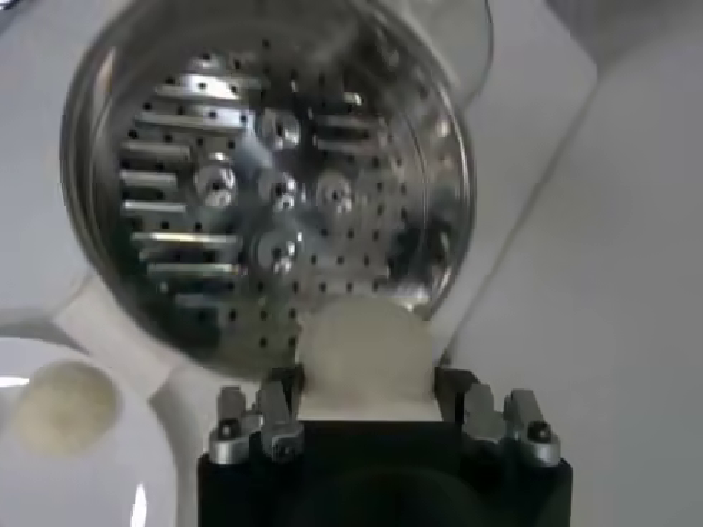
[request] Range to the surface at x=466, y=135?
[reply] 0.389 m.
[request] Range to the surface at x=262, y=125?
[reply] 0.393 m.
[request] Range to the surface at x=3, y=113?
[reply] 0.455 m.
[request] Range to the surface at x=487, y=47?
[reply] 0.701 m.
[request] Range to the surface at x=42, y=493?
[reply] 0.432 m.
[request] Range to the surface at x=68, y=158?
[reply] 0.278 m.
[request] Determine the distance from the surface at x=68, y=158 to the surface at x=3, y=113.
[reply] 0.260 m.
[request] Guess how far the surface at x=364, y=79 is from the lens.
[reply] 0.424 m.
